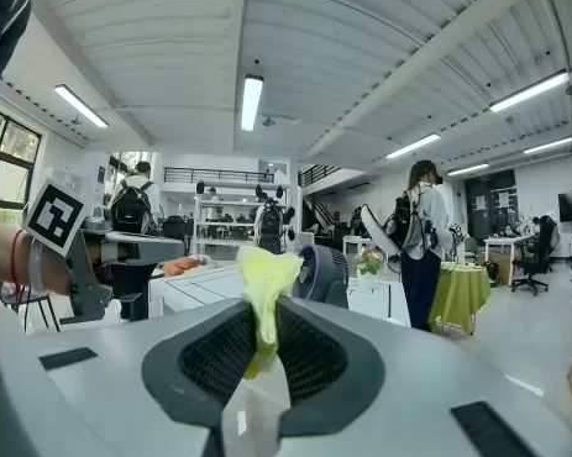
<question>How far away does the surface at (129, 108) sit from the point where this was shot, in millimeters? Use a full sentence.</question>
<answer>The surface at (129, 108) lies at roughly 1975 millimeters from the camera.</answer>
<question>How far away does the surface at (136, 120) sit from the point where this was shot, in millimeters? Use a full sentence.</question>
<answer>The surface at (136, 120) lies at roughly 2443 millimeters from the camera.</answer>
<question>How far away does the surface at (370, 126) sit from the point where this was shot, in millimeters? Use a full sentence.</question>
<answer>The surface at (370, 126) lies at roughly 3059 millimeters from the camera.</answer>
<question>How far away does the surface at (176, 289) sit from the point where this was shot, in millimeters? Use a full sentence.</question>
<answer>The surface at (176, 289) lies at roughly 566 millimeters from the camera.</answer>
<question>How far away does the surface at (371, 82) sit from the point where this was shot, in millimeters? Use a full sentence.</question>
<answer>The surface at (371, 82) lies at roughly 1955 millimeters from the camera.</answer>
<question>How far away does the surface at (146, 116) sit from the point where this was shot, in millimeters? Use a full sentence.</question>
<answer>The surface at (146, 116) lies at roughly 2408 millimeters from the camera.</answer>
